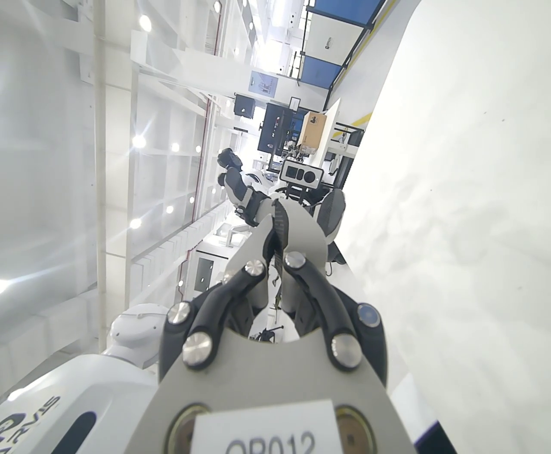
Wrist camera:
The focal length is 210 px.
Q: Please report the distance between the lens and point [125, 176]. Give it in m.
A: 3.082 meters
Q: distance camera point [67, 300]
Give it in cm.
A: 303.0 centimeters
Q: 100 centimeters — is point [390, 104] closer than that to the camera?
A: yes
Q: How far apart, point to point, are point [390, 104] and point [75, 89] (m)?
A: 3.848 meters
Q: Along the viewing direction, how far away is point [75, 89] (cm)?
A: 250.0 centimeters
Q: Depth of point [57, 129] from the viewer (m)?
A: 2.401 meters
